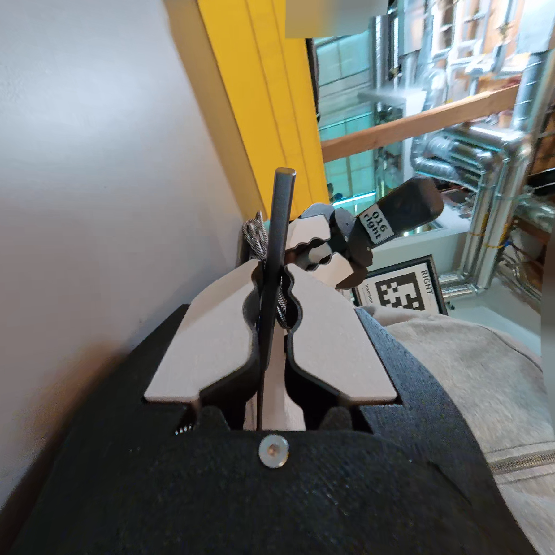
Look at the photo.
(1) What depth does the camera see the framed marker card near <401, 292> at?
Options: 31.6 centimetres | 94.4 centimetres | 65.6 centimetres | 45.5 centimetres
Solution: 94.4 centimetres
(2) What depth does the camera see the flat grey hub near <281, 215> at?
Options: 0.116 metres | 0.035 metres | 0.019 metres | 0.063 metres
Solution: 0.116 metres
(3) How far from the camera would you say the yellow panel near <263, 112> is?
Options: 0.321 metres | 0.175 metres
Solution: 0.321 metres
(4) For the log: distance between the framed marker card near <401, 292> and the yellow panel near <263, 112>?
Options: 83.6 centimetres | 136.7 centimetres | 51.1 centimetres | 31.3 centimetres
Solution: 83.6 centimetres
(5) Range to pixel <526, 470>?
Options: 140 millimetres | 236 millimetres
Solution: 236 millimetres
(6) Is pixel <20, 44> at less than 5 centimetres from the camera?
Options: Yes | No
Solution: No
